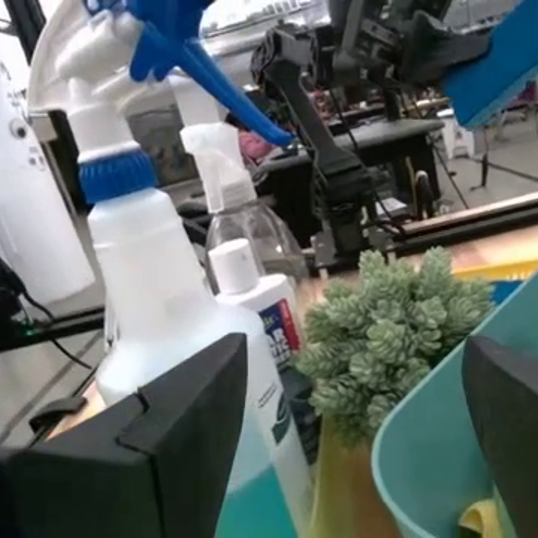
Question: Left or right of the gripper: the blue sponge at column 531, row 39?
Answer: right

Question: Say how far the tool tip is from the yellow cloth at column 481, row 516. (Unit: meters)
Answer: about 0.170 meters

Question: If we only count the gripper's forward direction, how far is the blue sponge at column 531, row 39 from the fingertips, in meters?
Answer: about 0.321 meters

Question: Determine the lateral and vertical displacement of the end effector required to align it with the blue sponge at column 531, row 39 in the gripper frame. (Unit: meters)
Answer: right: 0.160 meters / up: 0.093 meters

